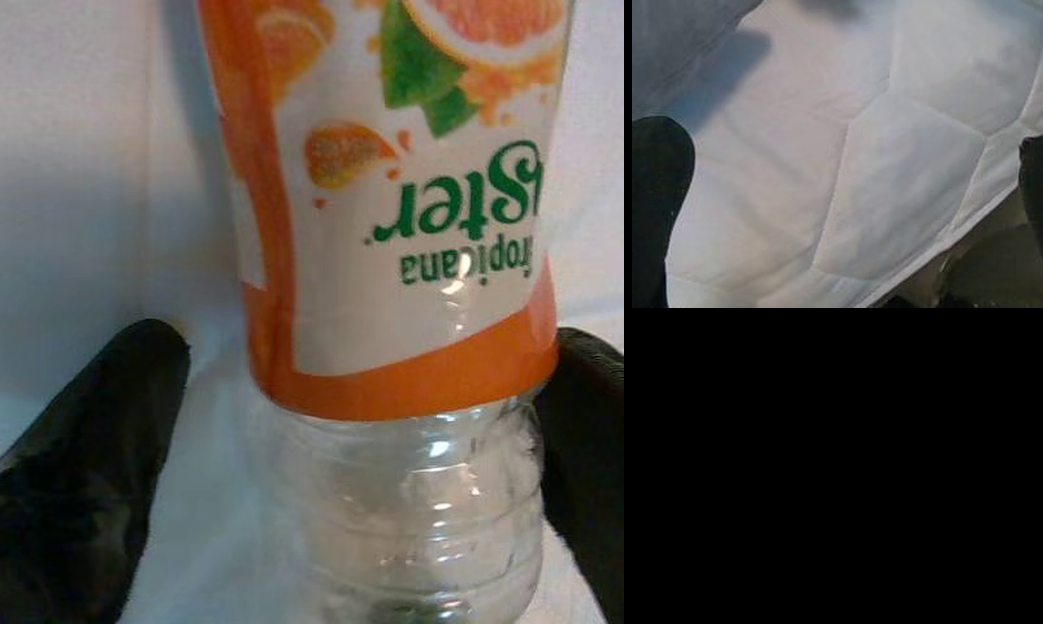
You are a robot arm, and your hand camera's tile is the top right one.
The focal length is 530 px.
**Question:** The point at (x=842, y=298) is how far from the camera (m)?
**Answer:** about 0.321m

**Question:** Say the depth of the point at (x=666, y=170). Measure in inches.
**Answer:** about 3.5in

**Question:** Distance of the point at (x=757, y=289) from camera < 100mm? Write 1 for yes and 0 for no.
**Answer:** 0

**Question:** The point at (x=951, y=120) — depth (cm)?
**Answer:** about 34.3cm

